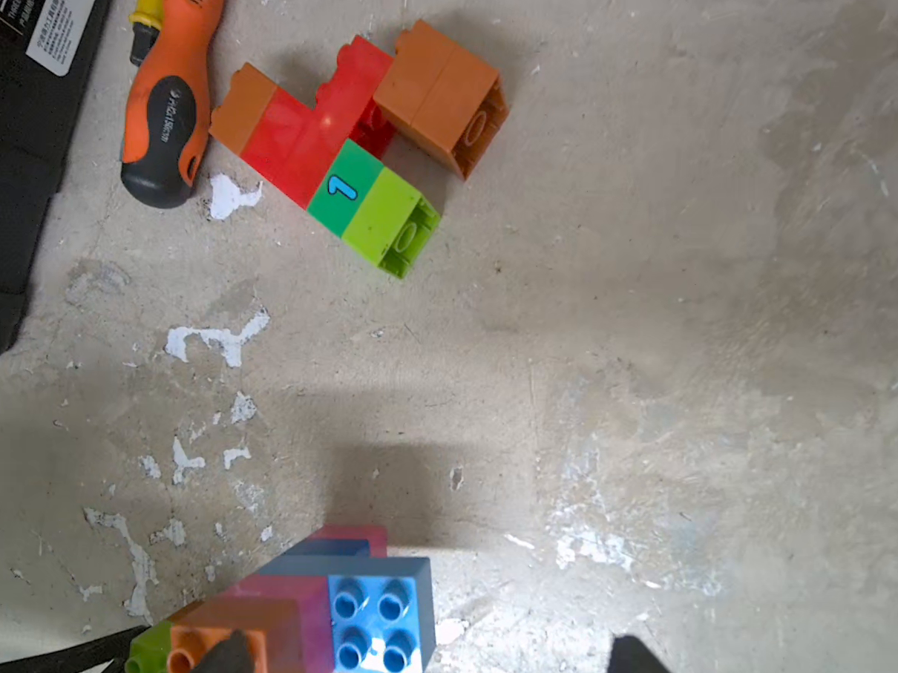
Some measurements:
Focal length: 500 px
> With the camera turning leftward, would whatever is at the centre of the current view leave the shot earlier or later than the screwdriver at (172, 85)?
earlier
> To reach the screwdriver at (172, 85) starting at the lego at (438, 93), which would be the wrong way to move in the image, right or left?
right
